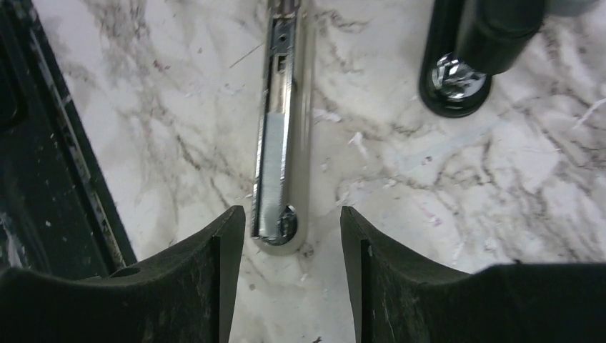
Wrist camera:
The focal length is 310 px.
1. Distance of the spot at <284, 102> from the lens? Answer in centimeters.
Around 18.2 centimeters.
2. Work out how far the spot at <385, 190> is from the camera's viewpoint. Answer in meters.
0.194 meters, roughly.
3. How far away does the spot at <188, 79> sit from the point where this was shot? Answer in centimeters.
22.3 centimeters or so.
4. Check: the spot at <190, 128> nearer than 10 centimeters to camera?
no
